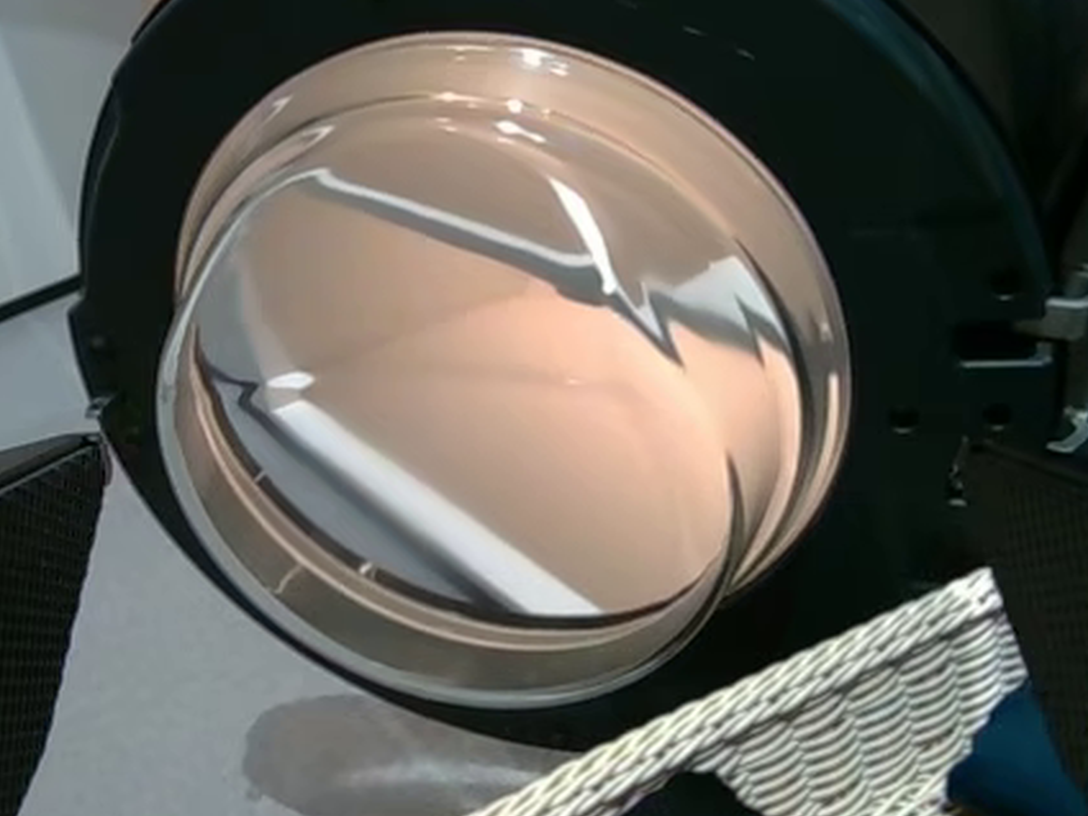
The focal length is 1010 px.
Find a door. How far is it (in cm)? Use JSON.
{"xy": [504, 363], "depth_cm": 38.5}
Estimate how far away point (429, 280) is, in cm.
38.0
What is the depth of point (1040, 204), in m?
0.37
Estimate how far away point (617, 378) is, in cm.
37.0
